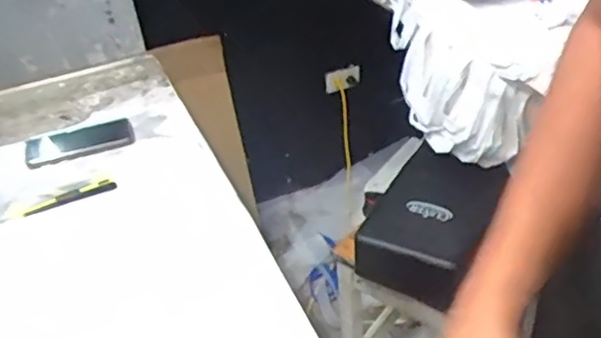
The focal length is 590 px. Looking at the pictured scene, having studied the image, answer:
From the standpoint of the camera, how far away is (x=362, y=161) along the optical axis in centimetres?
203.6

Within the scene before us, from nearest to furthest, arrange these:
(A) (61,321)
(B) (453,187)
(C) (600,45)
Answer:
(C) (600,45) → (A) (61,321) → (B) (453,187)

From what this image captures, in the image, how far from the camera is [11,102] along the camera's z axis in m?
1.089

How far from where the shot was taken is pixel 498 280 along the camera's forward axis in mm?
375

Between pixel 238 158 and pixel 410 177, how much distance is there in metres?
0.822

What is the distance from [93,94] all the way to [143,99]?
0.110 meters

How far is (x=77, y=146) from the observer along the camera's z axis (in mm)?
952

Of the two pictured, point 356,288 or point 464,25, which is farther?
point 356,288

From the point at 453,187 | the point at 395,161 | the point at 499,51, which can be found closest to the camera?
the point at 499,51

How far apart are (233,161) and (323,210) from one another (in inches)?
13.86

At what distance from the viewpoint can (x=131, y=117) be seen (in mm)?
1016

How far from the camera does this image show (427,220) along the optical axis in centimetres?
107.3

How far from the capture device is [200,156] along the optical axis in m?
0.892

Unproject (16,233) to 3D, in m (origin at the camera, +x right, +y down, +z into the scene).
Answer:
(-0.386, 0.088, 0.804)

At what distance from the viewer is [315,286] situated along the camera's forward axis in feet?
5.492

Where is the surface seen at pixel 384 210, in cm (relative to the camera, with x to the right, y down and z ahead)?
(15.6, 7.7, 110.1)

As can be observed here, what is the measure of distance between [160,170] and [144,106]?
20.4 centimetres

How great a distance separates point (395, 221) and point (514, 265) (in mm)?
696

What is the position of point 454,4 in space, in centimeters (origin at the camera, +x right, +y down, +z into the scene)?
(29.3, -31.4, 112.9)

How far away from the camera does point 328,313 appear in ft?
5.228

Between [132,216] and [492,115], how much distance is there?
637 mm

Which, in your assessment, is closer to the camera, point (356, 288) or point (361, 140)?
point (356, 288)

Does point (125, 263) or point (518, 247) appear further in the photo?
point (125, 263)
